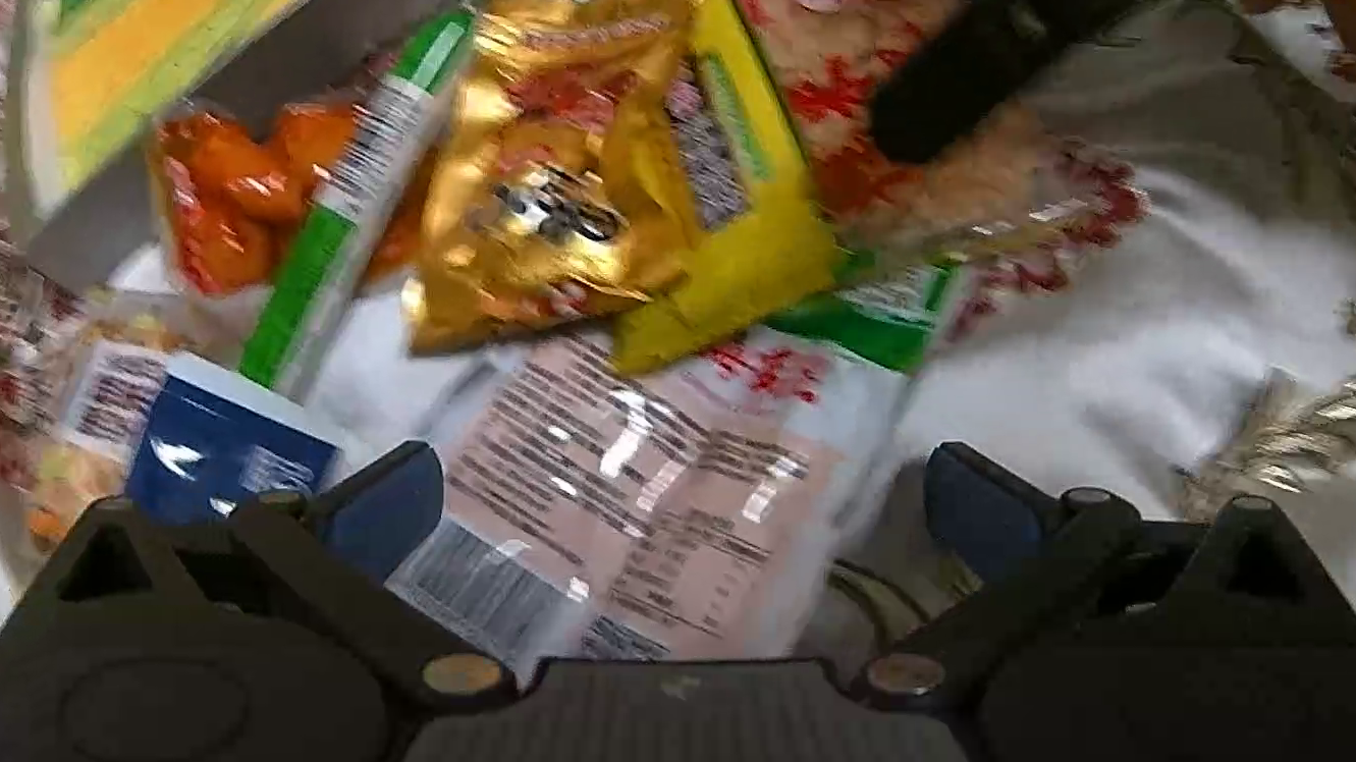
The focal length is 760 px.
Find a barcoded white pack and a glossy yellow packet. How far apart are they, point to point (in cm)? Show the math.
Barcoded white pack: pixel (675, 513), depth ≈ 14.6 cm
Glossy yellow packet: pixel (562, 210), depth ≈ 15.5 cm
Offset across the image ≈ 6.5 cm
Depth offset = 15.5 - 14.6 = 0.9 cm
Straight-line distance = √(offset across the image² + depth offset²) = √(6.5² + 0.9²) = 6.6 cm
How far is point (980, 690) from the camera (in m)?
0.058
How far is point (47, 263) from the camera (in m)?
0.170
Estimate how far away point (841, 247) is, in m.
0.154
